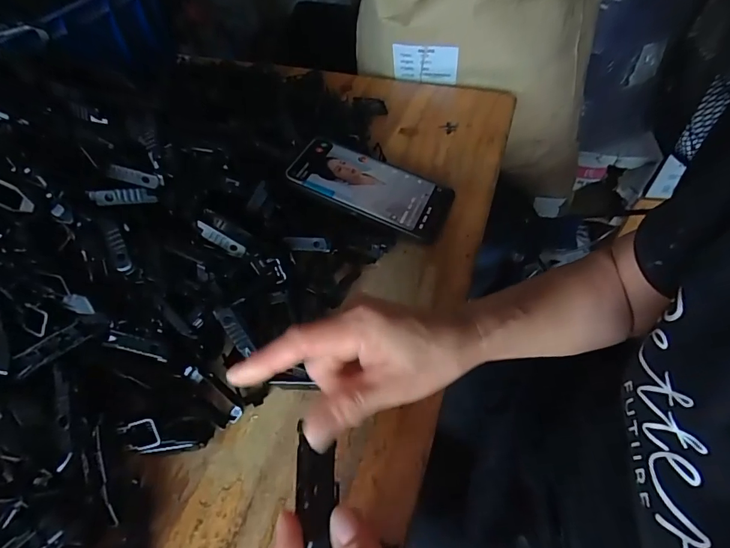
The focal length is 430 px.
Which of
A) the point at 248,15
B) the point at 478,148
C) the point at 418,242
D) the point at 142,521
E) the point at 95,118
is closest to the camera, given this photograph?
the point at 142,521

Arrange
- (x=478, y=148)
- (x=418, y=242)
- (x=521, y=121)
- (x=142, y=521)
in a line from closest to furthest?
1. (x=142, y=521)
2. (x=418, y=242)
3. (x=478, y=148)
4. (x=521, y=121)

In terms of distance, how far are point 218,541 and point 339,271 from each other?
0.225 meters

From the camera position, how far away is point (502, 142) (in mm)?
529

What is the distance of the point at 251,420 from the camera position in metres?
0.312

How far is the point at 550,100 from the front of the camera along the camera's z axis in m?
0.645

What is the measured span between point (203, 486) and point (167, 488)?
0.081ft

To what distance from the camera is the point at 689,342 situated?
0.725ft

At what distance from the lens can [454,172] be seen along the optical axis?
0.486 metres

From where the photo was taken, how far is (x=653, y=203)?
40.43 inches

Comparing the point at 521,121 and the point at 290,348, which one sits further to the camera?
the point at 521,121

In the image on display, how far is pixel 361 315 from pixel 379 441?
4.38 inches

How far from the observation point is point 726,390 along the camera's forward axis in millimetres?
196

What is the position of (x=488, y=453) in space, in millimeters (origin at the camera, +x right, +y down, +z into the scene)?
(118, 171, 410)

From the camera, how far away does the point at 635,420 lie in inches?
9.77

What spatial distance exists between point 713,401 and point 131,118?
1.302ft

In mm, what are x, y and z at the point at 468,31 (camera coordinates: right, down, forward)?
(138, -322, 572)

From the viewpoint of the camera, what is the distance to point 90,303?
0.939ft

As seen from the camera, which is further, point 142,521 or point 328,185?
point 328,185

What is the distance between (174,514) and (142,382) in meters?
0.090

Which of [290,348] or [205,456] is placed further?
[205,456]

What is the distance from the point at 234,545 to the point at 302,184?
0.974ft

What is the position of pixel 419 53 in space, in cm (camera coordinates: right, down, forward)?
(7.7, -31.1, 60.7)
